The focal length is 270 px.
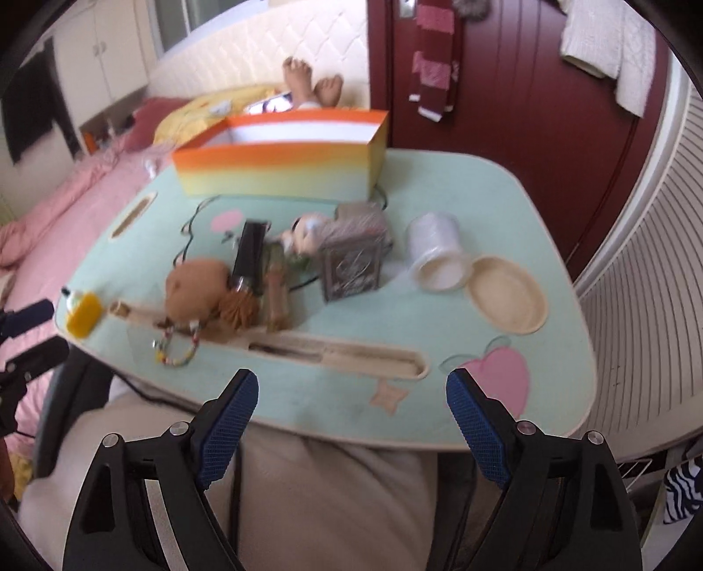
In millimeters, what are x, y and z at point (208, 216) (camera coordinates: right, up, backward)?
(-157, 90, -259)

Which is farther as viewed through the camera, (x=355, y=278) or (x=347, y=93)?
(x=347, y=93)

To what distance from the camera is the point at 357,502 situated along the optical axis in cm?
11.8

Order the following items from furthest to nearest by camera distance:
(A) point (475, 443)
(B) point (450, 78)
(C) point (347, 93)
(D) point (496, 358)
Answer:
(C) point (347, 93) → (B) point (450, 78) → (D) point (496, 358) → (A) point (475, 443)

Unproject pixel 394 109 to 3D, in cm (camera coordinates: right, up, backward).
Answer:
(12.7, 55.9, -65.2)

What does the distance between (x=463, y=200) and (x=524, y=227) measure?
76mm

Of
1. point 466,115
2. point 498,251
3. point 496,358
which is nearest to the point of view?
point 496,358

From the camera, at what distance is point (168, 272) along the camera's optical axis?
21.0 centimetres

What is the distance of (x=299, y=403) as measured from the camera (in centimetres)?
14.6

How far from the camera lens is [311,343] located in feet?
0.56

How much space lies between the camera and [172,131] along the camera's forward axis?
0.76m

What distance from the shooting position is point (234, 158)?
22.9cm

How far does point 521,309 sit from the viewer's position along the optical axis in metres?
0.18

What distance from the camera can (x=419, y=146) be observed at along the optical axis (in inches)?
27.76

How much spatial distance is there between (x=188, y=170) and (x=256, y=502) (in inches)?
12.68

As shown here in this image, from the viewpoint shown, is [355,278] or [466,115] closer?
[355,278]

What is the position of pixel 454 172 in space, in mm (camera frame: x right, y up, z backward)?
(136, 165, -309)

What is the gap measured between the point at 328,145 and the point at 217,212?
14.3cm

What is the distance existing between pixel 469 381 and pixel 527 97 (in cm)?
71.4

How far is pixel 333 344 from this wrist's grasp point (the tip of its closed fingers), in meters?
0.04

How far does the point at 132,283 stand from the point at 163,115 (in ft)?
4.29

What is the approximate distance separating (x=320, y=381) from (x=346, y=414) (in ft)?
0.08

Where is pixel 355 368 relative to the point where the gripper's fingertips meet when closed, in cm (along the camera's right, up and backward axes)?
(0.1, -0.6, -3.2)

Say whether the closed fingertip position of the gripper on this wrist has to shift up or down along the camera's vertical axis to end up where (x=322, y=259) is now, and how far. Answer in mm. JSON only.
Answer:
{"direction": "up", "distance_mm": 58}

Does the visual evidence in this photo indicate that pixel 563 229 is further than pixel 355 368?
Yes

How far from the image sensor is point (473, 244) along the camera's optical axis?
22.5 centimetres

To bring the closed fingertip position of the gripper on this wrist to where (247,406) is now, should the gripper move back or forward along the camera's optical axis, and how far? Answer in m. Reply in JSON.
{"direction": "back", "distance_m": 0.033}
